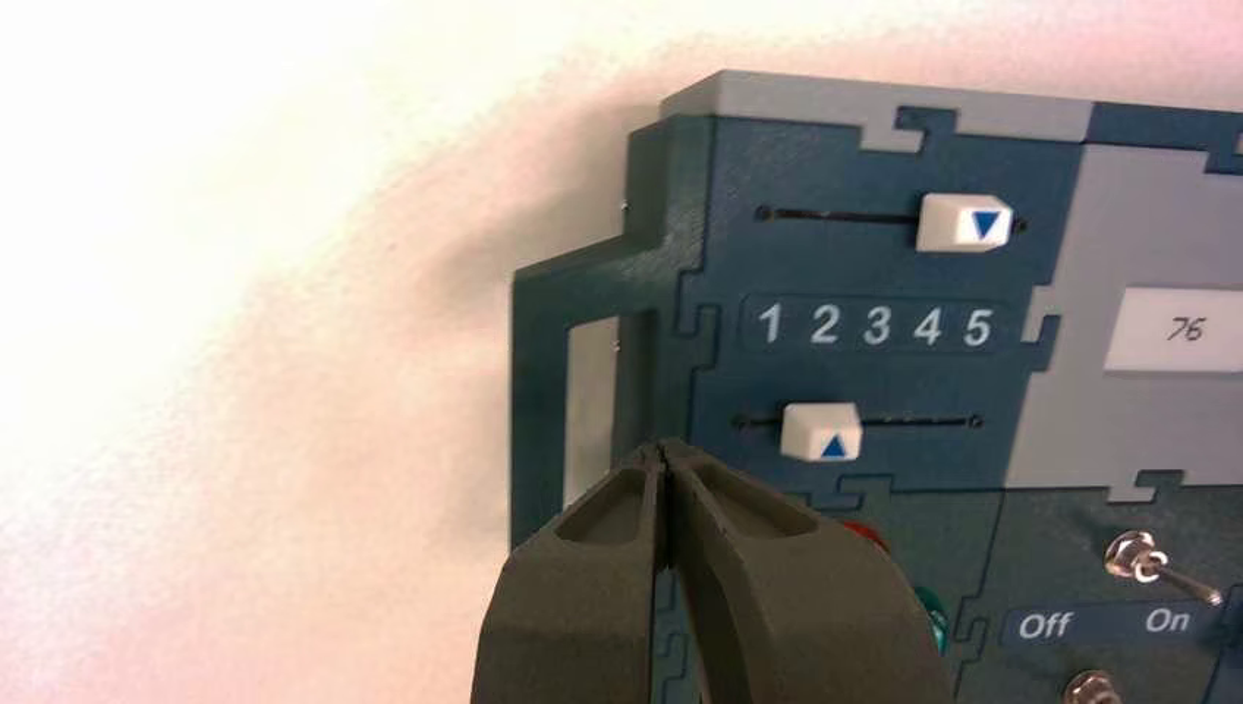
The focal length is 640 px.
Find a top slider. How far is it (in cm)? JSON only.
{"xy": [962, 223], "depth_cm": 14.8}
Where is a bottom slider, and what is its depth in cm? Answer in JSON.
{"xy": [821, 433], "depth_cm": 16.2}
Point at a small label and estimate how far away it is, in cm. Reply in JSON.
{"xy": [1182, 330], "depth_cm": 18.5}
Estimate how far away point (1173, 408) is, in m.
0.192
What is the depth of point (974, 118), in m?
0.158
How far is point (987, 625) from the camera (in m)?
0.205
